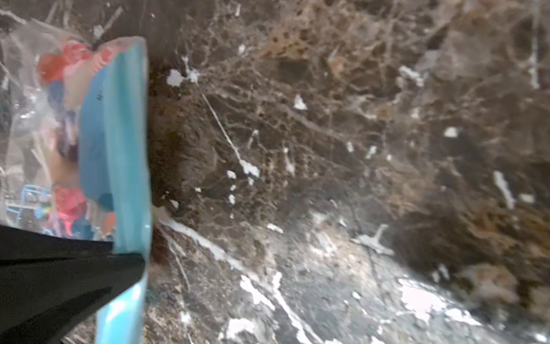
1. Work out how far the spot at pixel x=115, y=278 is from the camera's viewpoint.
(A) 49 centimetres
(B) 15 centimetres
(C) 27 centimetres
B
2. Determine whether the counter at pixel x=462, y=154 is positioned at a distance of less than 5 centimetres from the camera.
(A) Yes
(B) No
B
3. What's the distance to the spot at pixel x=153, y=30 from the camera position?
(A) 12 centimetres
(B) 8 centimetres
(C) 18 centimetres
C
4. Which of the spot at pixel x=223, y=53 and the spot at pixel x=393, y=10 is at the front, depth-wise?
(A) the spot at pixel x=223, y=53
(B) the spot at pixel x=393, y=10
B
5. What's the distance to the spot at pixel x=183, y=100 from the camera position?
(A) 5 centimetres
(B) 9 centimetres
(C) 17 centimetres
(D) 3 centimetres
C
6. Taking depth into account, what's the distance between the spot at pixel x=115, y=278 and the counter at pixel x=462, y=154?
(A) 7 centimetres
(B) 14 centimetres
B
